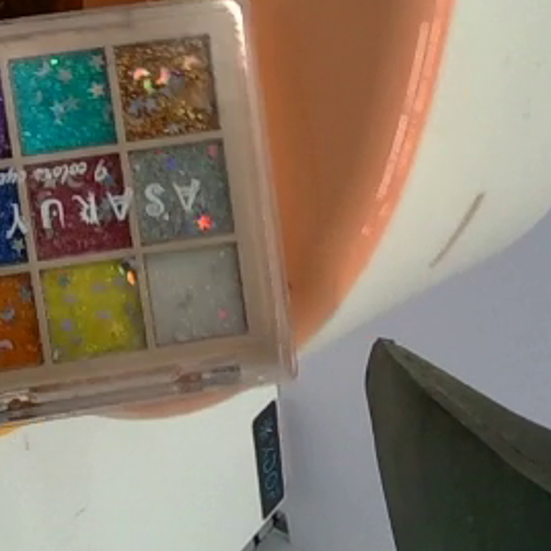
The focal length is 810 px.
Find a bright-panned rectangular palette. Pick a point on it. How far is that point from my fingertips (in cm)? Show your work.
Where the fingertips would meet: at (135, 354), depth: about 14.9 cm
Bright-panned rectangular palette: at (70, 200), depth: about 14.1 cm
Ahead = object depth - fingertip depth = 14.1 - 14.9 = -0.8 cm
Right of the fingertips: about -1.1 cm
Down from the fingertips: about -2.8 cm
Distance = sqrt(ahead^2 + right^2 + down^2) = sqrt((-0.8)^2 + (-1.1)^2 + (-2.8)^2) = 3.1 cm
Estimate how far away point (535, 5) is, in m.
0.177
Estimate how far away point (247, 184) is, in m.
0.141
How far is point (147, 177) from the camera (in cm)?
14.1
